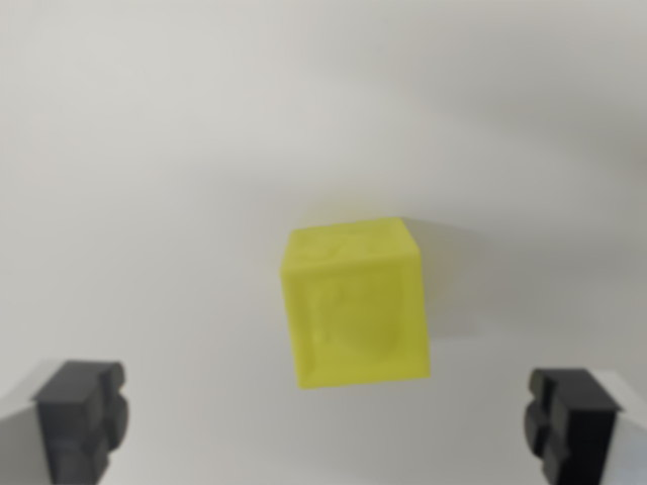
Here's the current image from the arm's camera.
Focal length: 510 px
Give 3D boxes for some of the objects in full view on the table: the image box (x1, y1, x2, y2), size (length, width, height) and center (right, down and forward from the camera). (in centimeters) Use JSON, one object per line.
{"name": "yellow cube", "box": [281, 218, 430, 388], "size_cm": [5.7, 5.3, 5.0], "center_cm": [1.4, 2.3, 22.4]}

